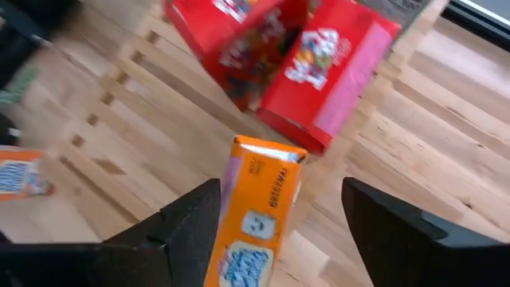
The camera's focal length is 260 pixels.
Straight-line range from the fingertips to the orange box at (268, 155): 0.016 m.
